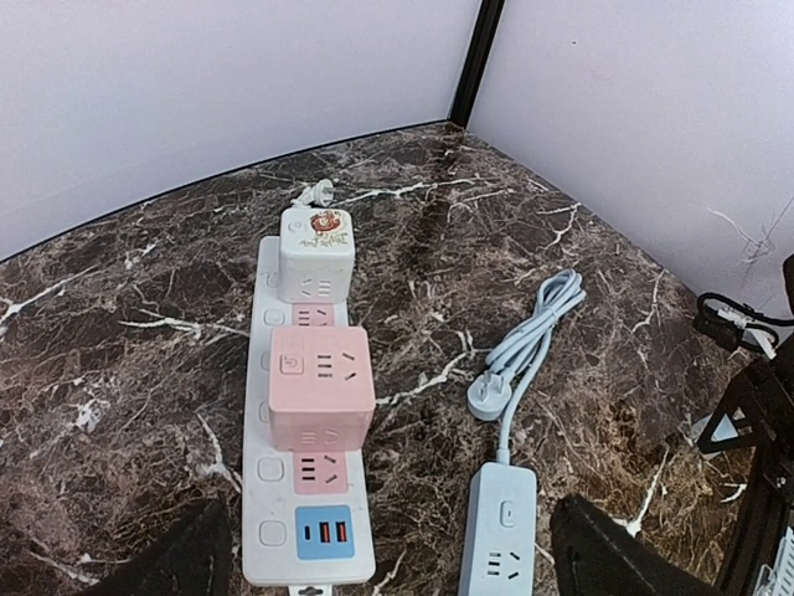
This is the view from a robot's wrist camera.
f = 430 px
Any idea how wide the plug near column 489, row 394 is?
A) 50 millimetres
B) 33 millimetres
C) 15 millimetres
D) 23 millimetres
B

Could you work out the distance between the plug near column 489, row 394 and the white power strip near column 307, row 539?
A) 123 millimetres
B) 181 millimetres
B

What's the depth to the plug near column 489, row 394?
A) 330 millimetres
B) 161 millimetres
A

